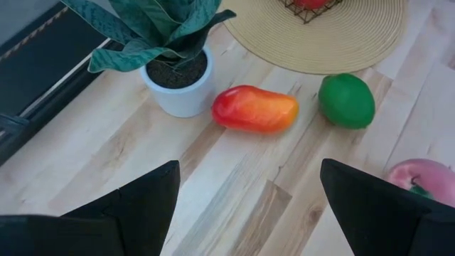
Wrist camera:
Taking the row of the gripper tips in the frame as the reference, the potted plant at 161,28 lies above it.
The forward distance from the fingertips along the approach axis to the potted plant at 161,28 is 5.9 inches.
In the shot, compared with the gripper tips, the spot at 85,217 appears lower.
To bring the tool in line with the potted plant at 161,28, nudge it left.
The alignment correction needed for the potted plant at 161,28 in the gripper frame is 3.1 inches left and 2.9 inches up.
